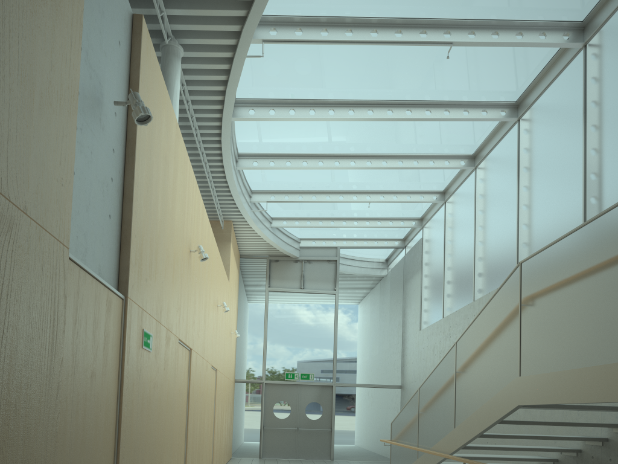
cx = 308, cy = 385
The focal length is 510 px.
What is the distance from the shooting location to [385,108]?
788cm

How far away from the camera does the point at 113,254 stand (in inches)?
136

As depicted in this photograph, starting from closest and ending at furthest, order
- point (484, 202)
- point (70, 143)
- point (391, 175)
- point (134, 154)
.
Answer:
1. point (70, 143)
2. point (134, 154)
3. point (484, 202)
4. point (391, 175)

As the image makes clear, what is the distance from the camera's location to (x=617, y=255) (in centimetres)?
321

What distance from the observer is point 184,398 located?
6242mm

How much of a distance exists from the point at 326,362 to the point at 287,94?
7.89 metres

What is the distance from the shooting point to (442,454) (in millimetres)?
5874

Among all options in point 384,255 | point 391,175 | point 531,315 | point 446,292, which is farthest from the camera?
point 384,255

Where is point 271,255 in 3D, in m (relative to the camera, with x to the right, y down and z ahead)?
(-1.05, -3.68, 14.50)

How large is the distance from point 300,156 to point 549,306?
6875mm

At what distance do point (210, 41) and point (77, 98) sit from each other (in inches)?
152

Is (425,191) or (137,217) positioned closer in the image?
(137,217)

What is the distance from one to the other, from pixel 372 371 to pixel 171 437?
9801 mm

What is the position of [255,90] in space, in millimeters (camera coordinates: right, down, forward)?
(-772, -4254, 7409)

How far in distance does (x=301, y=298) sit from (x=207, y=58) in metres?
8.67

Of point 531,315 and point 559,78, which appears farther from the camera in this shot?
point 559,78

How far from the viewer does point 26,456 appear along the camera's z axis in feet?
7.14

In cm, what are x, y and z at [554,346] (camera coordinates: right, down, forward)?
(186, -30, 389)

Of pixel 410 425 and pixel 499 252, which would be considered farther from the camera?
pixel 499 252

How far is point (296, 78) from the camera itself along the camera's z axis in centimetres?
714

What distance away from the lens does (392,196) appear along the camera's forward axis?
1135 cm

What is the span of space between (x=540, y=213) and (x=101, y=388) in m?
6.61

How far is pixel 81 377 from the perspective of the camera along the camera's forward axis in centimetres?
284
